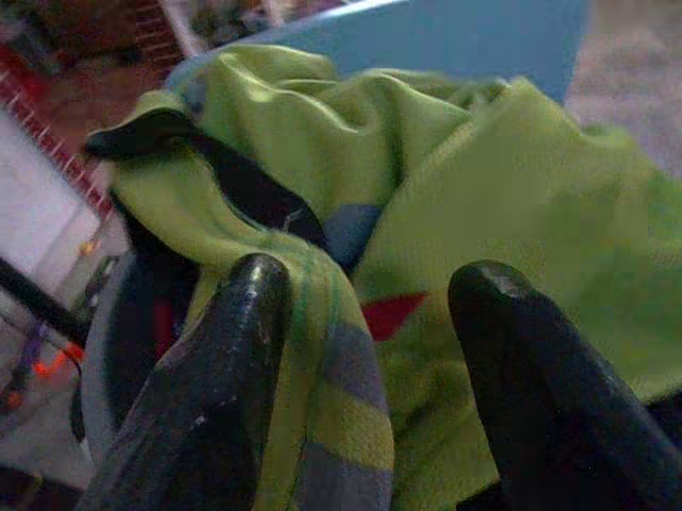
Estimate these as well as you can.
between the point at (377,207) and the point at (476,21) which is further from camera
The point at (476,21).

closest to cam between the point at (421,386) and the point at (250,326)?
The point at (250,326).

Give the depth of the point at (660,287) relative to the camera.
114 millimetres.

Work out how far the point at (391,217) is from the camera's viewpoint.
120 millimetres.

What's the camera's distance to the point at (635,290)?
117 millimetres.

